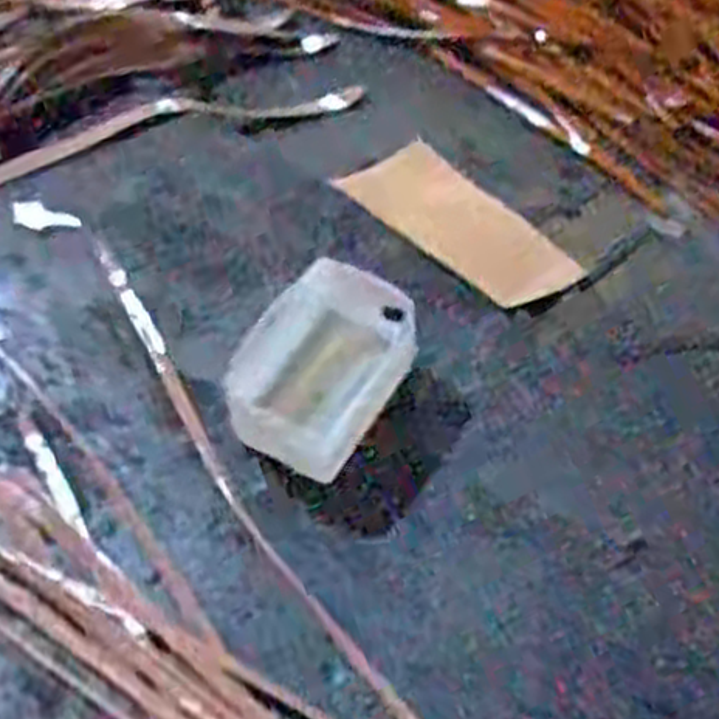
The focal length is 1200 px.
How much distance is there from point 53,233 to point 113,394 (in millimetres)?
126

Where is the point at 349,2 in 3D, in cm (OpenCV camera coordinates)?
(-0.7, -26.4, 88.2)

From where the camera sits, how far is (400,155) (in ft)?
2.551

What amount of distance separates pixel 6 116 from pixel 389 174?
0.815 ft

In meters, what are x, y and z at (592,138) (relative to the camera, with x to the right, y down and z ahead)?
(0.158, -0.150, 0.803)

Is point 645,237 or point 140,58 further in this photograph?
point 140,58

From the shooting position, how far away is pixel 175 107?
31.30 inches

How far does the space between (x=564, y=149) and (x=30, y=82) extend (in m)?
0.359

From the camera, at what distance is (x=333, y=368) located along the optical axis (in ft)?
2.081

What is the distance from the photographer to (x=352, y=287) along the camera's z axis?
2.094 feet

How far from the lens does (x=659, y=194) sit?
771 millimetres

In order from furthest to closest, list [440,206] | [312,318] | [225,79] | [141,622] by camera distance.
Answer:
[225,79]
[440,206]
[312,318]
[141,622]

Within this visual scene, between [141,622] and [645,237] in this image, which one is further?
[645,237]

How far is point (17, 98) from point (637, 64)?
419 millimetres

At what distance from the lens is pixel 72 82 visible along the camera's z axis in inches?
31.95

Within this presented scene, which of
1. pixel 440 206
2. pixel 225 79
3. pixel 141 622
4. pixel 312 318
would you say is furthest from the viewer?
pixel 225 79

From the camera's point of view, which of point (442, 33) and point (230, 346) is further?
point (442, 33)

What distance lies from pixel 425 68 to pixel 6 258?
1.056ft

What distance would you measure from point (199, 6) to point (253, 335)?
342mm

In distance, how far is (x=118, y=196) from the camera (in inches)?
29.24

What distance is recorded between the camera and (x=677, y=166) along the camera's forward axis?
0.778 m

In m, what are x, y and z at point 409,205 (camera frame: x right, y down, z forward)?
(0.031, -0.096, 0.741)

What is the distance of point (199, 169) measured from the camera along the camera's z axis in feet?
2.493
